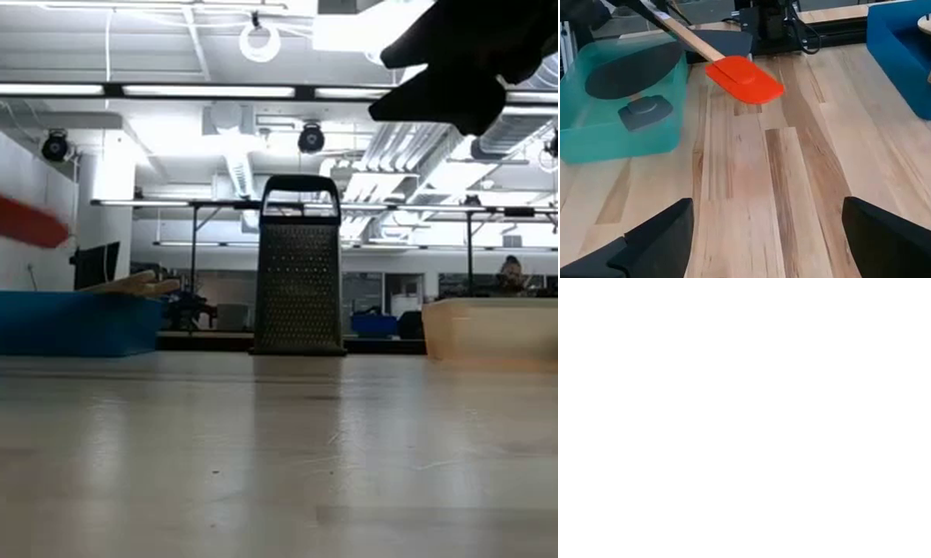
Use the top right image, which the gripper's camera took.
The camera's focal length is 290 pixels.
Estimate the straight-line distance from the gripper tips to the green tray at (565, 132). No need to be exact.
35 cm

